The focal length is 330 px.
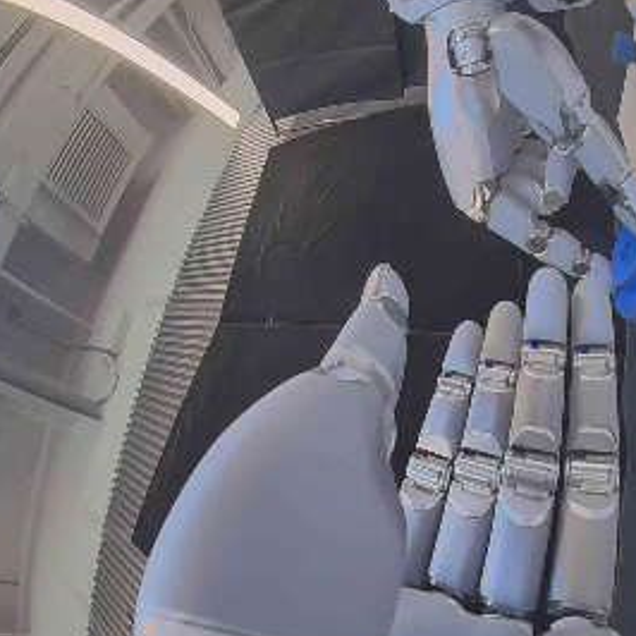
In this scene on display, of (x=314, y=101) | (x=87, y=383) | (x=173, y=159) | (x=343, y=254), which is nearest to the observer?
(x=343, y=254)

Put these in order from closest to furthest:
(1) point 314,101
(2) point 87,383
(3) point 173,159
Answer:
1. (1) point 314,101
2. (2) point 87,383
3. (3) point 173,159

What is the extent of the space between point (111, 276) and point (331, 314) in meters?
1.830

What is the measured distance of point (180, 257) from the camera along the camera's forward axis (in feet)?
5.474

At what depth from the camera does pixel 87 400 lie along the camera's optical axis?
5.452 feet

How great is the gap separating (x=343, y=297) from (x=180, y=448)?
2.375ft

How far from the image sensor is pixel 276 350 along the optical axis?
102.0 cm

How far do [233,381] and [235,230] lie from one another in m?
0.636

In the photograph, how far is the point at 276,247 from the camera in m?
1.203

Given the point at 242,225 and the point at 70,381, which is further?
the point at 70,381

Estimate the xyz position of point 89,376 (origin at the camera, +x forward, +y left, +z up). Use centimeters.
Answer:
(178.4, 145.9, -22.8)

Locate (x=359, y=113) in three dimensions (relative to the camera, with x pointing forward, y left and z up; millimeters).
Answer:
(1268, -154, 687)

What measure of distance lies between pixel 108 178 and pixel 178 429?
1591 millimetres

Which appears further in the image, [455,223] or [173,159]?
[173,159]

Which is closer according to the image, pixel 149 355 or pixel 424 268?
pixel 424 268

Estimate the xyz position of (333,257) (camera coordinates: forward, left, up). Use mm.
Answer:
(1032, -47, 156)

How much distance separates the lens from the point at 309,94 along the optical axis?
1315mm

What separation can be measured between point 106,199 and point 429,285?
6.912ft

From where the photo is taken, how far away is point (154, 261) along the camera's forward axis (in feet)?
5.878

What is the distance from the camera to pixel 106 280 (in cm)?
207.6

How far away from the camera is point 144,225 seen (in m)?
2.012

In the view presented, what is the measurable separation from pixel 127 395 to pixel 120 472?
31.6cm

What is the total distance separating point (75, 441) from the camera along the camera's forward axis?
1.640 meters
